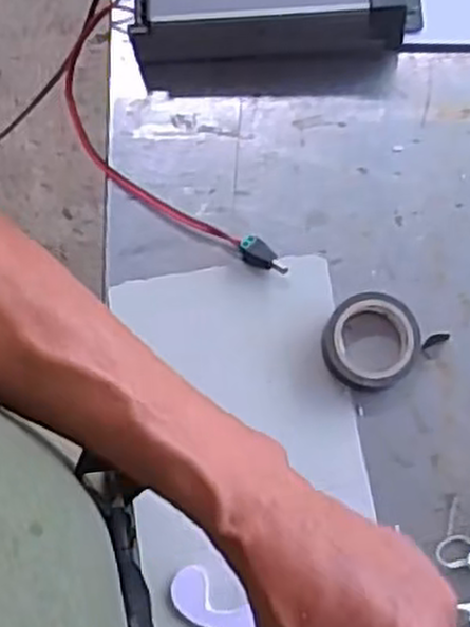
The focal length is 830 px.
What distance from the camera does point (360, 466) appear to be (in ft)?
1.64

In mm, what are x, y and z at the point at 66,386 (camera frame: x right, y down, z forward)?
(-68, 30, 339)

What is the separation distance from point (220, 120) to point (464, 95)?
0.534ft

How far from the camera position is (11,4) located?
1.45 m

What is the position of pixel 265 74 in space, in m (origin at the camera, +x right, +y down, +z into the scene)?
(0.021, -0.161, 0.560)

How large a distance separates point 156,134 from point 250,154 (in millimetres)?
65

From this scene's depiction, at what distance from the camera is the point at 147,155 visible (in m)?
0.55

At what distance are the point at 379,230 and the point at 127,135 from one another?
0.18m

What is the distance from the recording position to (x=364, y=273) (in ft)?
1.72

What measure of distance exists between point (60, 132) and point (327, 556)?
1.15 metres

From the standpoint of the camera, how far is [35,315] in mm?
338

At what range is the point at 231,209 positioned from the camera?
0.54 metres

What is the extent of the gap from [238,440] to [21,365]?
9.5cm

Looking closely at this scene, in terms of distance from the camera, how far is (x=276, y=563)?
33.8 cm

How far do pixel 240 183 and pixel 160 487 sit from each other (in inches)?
9.79

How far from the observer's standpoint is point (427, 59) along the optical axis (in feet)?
1.82

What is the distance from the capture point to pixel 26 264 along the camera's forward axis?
349 mm

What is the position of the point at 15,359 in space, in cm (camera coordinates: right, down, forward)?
(-8.7, 1.8, 33.8)
